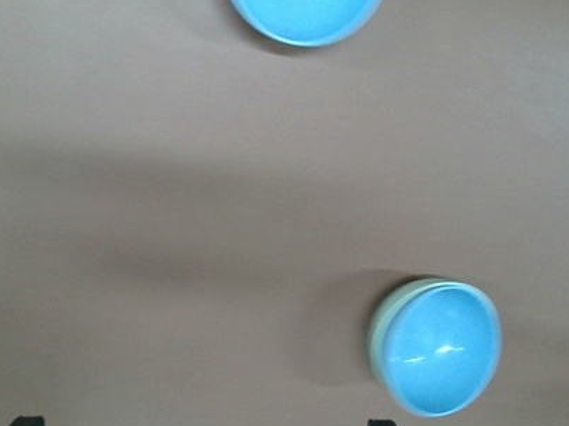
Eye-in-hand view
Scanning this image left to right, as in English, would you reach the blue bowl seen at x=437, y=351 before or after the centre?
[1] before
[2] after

2

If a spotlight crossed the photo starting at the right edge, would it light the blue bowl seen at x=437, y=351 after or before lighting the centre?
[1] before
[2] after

1

